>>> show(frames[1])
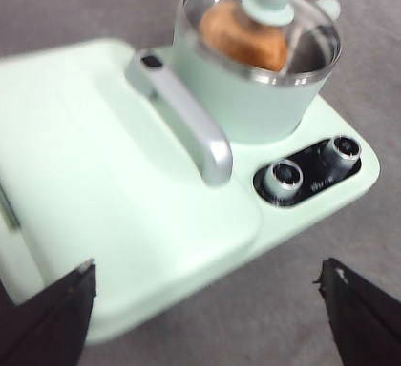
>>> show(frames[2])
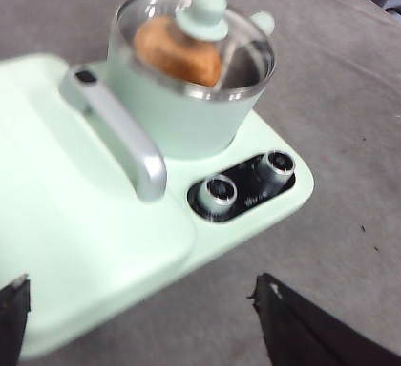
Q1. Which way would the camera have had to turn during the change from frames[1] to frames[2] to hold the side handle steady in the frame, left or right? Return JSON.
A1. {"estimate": "left"}

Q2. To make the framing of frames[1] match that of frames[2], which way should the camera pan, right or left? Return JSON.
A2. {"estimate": "right"}

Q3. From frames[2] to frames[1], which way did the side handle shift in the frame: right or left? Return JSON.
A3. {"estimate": "right"}

